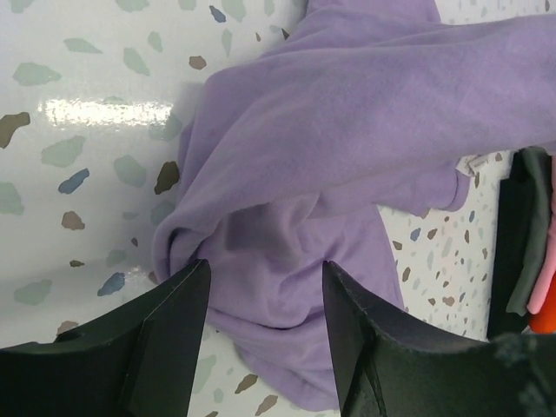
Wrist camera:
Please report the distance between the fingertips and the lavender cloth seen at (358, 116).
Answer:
about 7.3cm
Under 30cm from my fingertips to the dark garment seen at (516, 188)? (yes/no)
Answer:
no
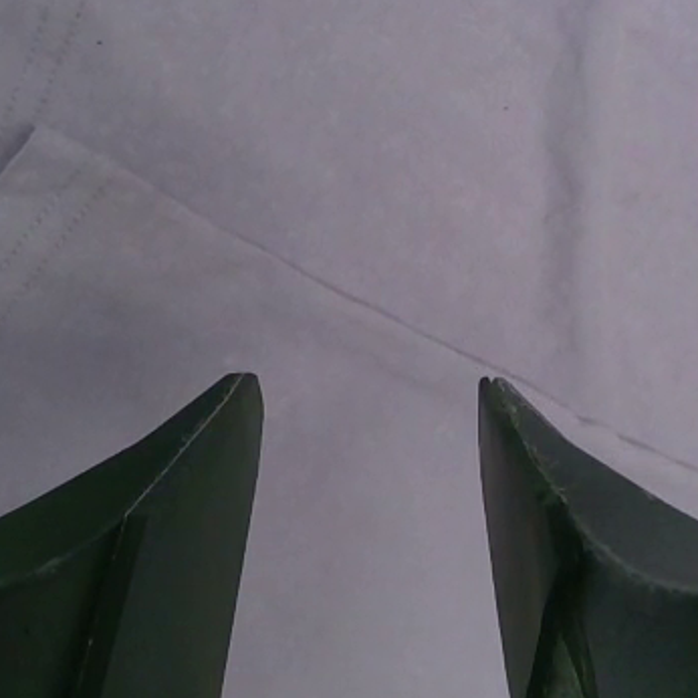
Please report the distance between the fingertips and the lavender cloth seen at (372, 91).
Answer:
about 11.1cm
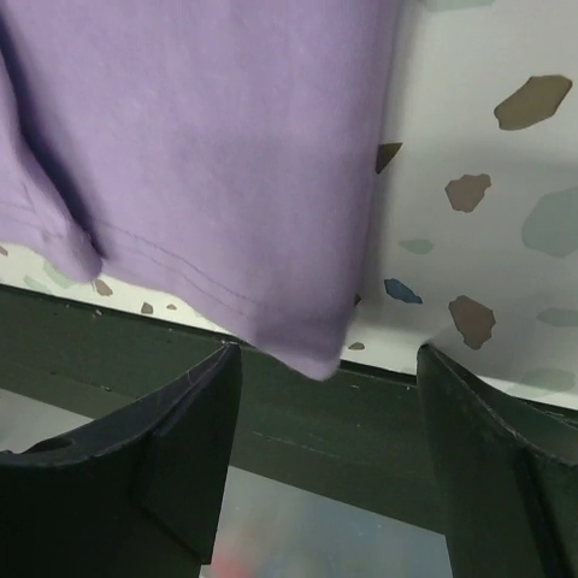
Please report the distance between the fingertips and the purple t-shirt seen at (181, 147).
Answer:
about 7.3cm
